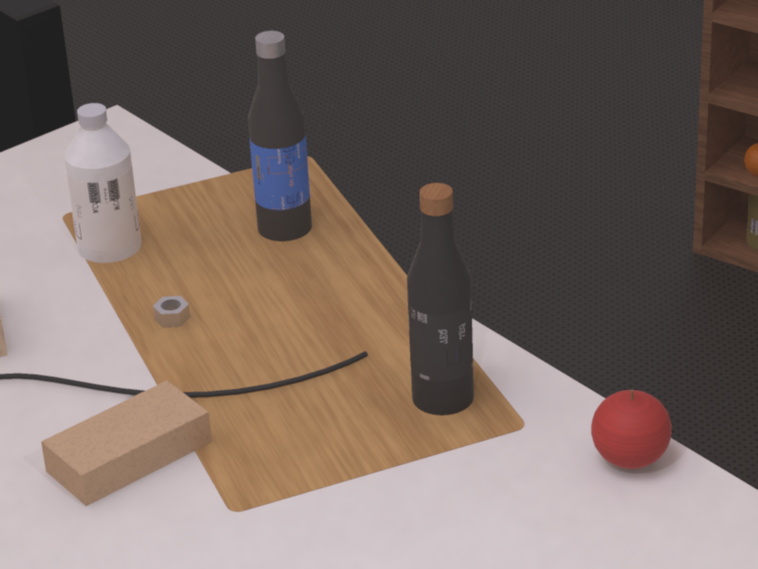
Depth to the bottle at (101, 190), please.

Approximately 2.25 meters

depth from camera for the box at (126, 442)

Approximately 1.96 meters

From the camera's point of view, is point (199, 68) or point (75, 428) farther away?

Point (199, 68)

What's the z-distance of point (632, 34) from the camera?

Approximately 4.70 meters

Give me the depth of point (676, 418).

Approximately 3.52 meters

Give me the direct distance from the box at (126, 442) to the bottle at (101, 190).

Approximately 0.38 meters

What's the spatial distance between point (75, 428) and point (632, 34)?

Approximately 2.92 meters

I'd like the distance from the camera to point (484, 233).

Approximately 4.03 meters

